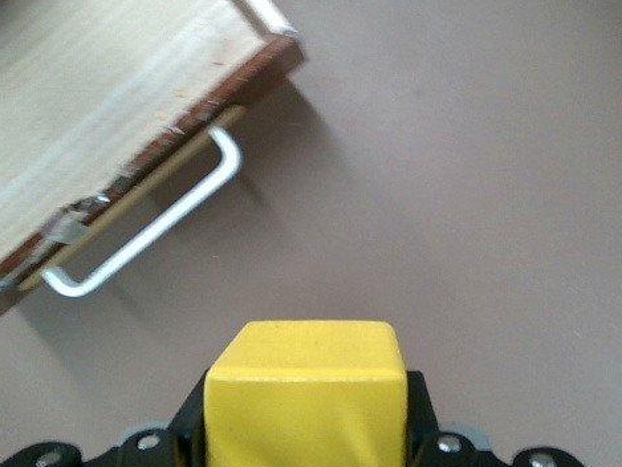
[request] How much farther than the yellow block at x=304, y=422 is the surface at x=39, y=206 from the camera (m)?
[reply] 0.288 metres
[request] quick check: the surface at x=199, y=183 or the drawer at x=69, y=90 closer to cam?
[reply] The drawer at x=69, y=90
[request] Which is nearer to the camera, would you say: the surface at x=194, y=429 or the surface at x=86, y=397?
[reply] The surface at x=194, y=429
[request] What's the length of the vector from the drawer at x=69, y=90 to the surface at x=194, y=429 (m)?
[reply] 0.344 metres
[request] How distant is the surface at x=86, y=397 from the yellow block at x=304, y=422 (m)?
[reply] 0.492 metres
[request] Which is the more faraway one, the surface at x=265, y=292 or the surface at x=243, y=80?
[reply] The surface at x=265, y=292
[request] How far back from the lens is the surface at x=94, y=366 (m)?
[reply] 0.537 metres
